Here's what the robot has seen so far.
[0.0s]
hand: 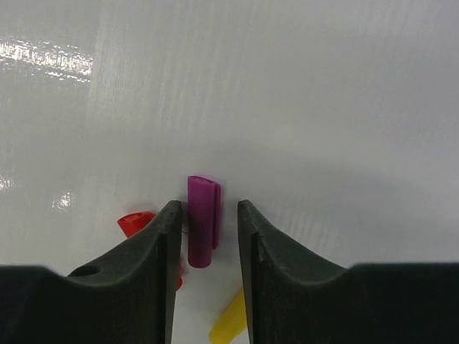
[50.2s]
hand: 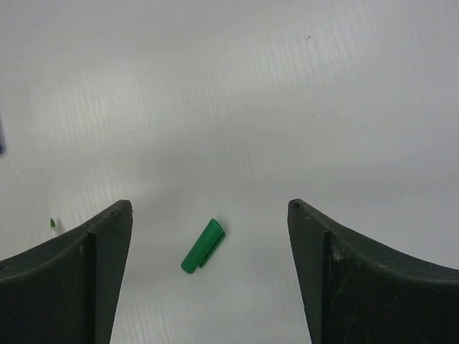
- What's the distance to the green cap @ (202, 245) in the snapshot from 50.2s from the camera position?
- 23.2 cm
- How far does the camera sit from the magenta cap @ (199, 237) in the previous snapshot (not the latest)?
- 15.0 cm
